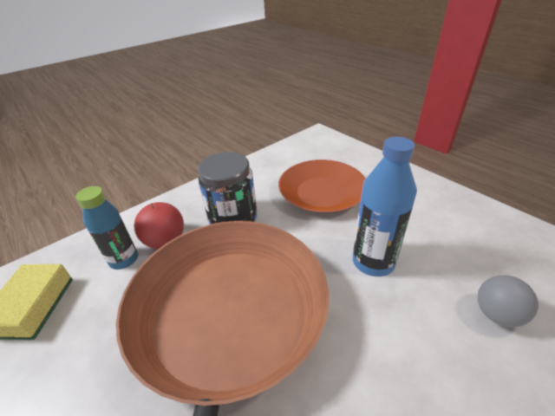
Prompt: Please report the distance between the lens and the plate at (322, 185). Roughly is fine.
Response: ~592 millimetres.

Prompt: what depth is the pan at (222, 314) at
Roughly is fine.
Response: ~400 millimetres.

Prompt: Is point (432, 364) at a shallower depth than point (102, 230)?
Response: Yes.

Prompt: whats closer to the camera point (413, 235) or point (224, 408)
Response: Point (224, 408).

